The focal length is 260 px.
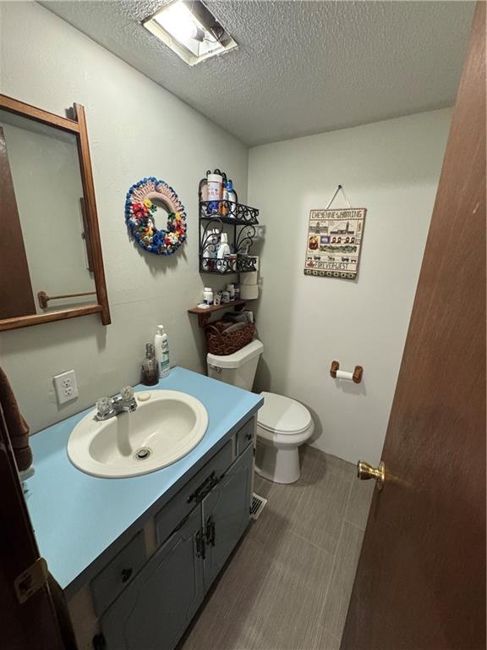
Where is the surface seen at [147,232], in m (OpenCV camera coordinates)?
(-0.43, -0.42, 1.16)

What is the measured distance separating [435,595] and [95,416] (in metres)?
1.07

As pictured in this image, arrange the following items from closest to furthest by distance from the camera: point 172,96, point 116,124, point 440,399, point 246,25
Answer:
point 440,399 → point 246,25 → point 116,124 → point 172,96

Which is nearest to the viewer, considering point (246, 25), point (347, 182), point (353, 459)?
point (246, 25)

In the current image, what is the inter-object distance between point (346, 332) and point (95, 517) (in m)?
1.53

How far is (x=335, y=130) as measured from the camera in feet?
4.81

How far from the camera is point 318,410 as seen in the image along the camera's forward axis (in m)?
1.91

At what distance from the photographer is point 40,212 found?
0.86m

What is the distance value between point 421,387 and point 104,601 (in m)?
0.90

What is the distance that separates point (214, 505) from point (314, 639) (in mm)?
690

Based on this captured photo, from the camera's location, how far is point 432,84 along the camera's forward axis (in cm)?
106

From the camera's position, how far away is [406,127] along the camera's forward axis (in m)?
1.31

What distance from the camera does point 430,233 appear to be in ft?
1.78

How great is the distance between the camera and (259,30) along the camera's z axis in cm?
83

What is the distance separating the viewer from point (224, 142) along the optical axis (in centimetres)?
152

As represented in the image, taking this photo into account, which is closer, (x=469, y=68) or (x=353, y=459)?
(x=469, y=68)

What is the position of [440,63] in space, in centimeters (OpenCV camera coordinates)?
(73, -97, 94)

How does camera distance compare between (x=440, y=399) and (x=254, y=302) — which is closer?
(x=440, y=399)

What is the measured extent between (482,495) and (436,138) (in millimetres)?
1618

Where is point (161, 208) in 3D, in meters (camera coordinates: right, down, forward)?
(-0.39, -0.56, 1.23)

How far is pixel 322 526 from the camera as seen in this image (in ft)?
4.79

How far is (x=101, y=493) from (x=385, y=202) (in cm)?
179

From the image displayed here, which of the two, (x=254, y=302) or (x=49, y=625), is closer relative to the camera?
(x=49, y=625)
